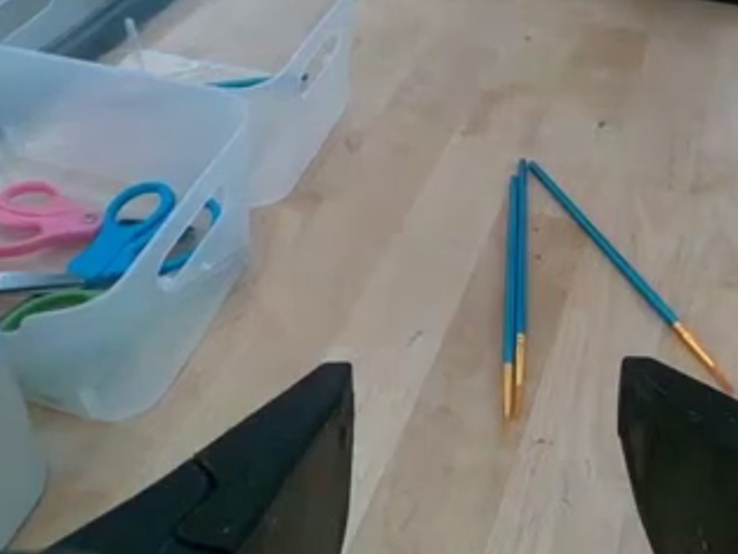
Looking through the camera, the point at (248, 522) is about 6.4 cm away.
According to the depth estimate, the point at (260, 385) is 34.0 cm from the camera.
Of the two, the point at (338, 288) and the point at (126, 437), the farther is the point at (338, 288).
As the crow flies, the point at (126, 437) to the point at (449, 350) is 14.3 cm.
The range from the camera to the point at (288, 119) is 39.5 cm.
